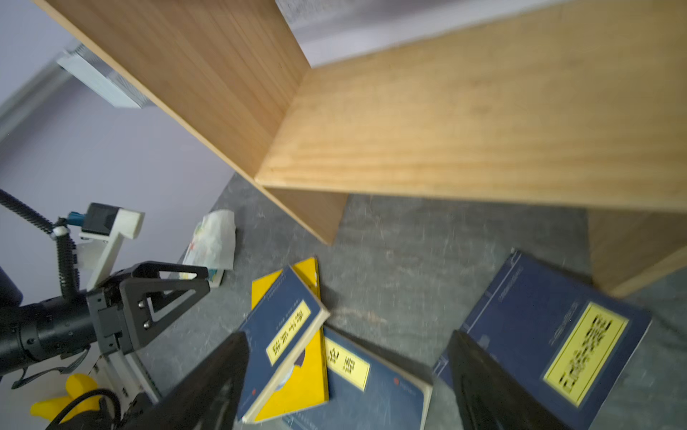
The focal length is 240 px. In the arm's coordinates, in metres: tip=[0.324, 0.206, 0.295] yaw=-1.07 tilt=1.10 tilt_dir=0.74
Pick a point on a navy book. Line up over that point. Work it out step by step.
Navy book: at (561, 335)
Going straight down, the gripper lands at: (436, 365)
Offset right in the picture ≈ 0.138 m
Offset up in the picture ≈ 0.024 m
Picture right, in the arm's axes = (cos(yaw), sin(yaw)) = (cos(-1.07), sin(-1.07)) = (0.480, -0.877)
Picture up, in the arm's axes = (-sin(yaw), cos(yaw)) = (0.877, 0.480)
Move = offset right × picture right + offset up × picture up = 0.138 × (0.480, -0.877) + 0.024 × (0.877, 0.480) = (0.087, -0.110) m
Goal = tip + move = (0.324, 0.206) + (0.087, -0.110) = (0.411, 0.096) m
Distance to move = √(0.087² + (-0.110)²) = 0.140 m
Lined up already (within 0.02 m)? 0.140 ≥ 0.02, so no
